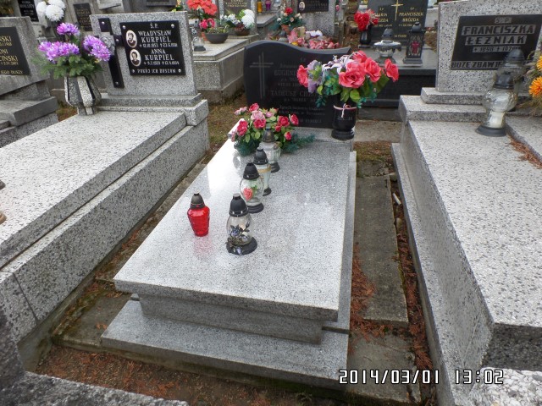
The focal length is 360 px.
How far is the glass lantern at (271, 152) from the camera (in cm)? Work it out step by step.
Edge pixels: (263, 130), (279, 170)
Actual size ≈ 25.6 cm
Size in pixels = √((279 − 263)² + (170 − 130)²) = 43 px
Depth = focal length × actual size ÷ size in pixels = 360 × 25.6 ÷ 43 = 214.3 cm
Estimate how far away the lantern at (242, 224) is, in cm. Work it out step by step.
Edge pixels: (238, 194), (238, 255)
Actual size ≈ 26.5 cm
Size in pixels = 255 − 194 = 61 px
Depth = focal length × actual size ÷ size in pixels = 360 × 26.5 ÷ 61 = 156.4 cm
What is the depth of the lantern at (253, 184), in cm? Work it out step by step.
Edge pixels: (250, 161), (251, 213)
Actual size ≈ 26.1 cm
Size in pixels = √((251 − 250)² + (213 − 161)²) = 52 px
Depth = focal length × actual size ÷ size in pixels = 360 × 26.1 ÷ 52 = 180.7 cm
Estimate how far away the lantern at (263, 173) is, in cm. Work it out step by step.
Edge pixels: (257, 148), (270, 193)
Actual size ≈ 25.0 cm
Size in pixels = √((270 − 257)² + (193 − 148)²) = 47 px
Depth = focal length × actual size ÷ size in pixels = 360 × 25.0 ÷ 47 = 191.5 cm
